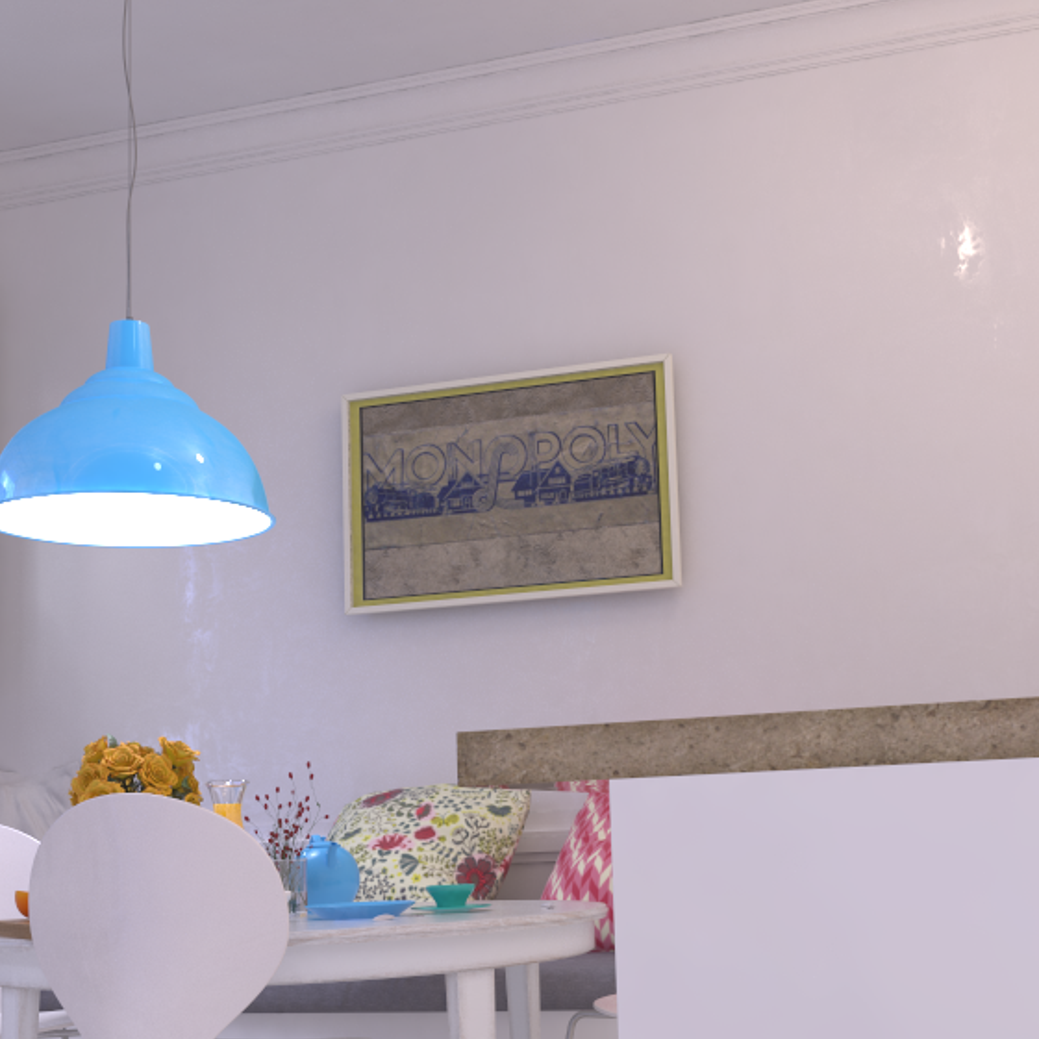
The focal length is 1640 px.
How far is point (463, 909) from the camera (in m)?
2.974
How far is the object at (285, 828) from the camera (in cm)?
305.4
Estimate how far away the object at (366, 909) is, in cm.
291.6
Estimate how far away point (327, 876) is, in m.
3.136
